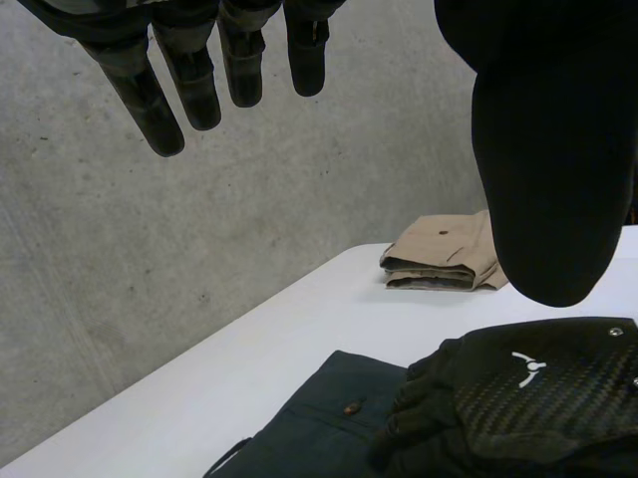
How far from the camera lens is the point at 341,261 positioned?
37.67 inches

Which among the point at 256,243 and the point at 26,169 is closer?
the point at 26,169

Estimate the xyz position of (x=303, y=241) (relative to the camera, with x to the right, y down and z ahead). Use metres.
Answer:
(-0.040, -0.002, 0.950)

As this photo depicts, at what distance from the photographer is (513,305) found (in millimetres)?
509

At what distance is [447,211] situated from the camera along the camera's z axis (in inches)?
55.33

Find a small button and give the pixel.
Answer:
[349,406]

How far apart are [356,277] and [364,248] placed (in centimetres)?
19.8

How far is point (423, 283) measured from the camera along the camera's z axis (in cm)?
64.5

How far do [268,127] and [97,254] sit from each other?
1.488 ft

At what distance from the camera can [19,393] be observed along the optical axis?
1.874ft

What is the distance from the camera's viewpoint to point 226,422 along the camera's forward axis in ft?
1.54

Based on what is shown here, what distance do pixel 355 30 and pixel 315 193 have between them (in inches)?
20.16

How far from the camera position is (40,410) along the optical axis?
0.59 metres

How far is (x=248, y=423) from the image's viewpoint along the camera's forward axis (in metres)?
0.45

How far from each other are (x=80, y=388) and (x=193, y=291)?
241 millimetres

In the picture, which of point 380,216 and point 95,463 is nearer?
point 95,463

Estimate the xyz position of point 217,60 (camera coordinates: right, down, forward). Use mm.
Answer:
(-213, -380, 810)

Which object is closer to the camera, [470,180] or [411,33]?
[411,33]
